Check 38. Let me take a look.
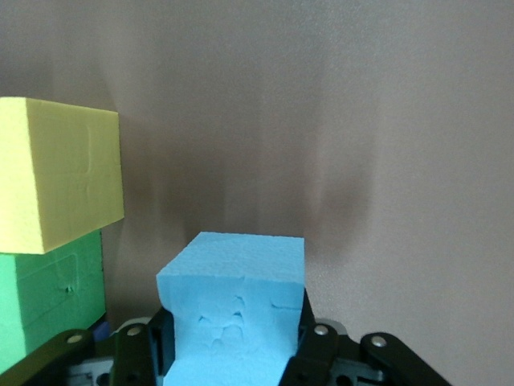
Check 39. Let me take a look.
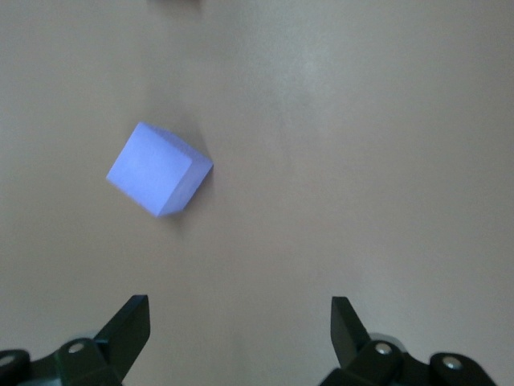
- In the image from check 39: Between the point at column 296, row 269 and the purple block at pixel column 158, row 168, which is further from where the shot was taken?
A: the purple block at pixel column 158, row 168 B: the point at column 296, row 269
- B
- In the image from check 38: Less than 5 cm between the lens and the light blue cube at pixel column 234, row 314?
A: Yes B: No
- B
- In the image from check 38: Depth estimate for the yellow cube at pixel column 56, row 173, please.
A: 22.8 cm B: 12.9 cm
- B
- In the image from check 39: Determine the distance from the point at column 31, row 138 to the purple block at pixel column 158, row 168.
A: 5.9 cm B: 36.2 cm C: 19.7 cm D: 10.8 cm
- C
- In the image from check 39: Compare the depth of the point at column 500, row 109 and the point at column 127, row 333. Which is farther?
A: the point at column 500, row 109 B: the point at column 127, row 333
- A
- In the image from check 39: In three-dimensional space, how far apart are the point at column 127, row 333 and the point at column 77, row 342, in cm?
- 2.3 cm
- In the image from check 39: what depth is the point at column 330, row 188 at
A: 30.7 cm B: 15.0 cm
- A
